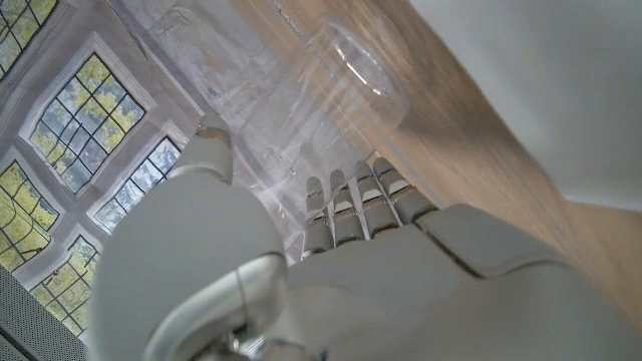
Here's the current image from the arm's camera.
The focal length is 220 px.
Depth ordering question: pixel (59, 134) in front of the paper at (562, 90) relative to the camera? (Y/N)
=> N
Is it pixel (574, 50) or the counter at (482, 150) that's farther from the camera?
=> My answer is the counter at (482, 150).
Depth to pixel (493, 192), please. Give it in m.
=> The camera is 0.150 m from pixel (493, 192).
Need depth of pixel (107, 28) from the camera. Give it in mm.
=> Pixel (107, 28) sits about 496 mm away.
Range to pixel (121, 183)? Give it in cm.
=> The depth is 53.4 cm.
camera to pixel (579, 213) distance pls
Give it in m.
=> About 0.102 m from the camera.
